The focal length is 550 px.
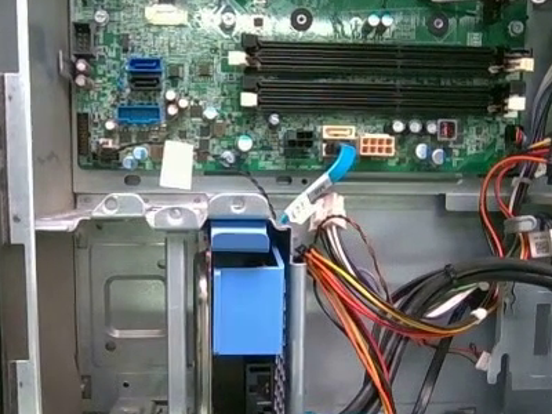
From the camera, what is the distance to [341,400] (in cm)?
33.0

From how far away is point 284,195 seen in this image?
0.317m

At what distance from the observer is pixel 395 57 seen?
309 mm

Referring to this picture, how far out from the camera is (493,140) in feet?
1.059

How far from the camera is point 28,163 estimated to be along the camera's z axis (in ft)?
0.468

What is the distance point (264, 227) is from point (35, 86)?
5.44 inches

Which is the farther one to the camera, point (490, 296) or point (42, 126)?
point (490, 296)

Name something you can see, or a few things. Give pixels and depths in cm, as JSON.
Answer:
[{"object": "disk", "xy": [246, 301], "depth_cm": 16.2}]

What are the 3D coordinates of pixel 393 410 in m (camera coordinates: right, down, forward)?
(0.057, 0.099, 0.264)

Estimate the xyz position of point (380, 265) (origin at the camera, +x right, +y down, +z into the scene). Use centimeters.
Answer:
(6.1, 3.5, 32.7)

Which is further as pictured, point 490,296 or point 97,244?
point 97,244

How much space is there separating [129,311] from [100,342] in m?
0.025

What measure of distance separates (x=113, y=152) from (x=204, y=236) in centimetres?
14.4

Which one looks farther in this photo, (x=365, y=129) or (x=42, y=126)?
(x=365, y=129)

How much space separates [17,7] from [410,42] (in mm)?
227

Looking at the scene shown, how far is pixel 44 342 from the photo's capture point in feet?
0.770

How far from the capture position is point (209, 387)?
0.546 feet

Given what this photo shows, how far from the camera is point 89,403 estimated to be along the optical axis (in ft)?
1.005
